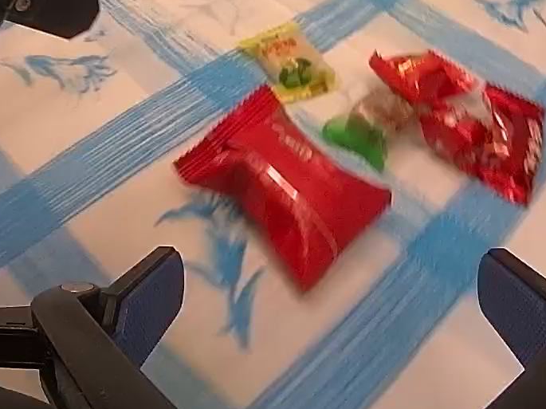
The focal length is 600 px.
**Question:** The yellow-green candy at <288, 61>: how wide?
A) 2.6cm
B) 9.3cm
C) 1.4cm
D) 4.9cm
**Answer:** A

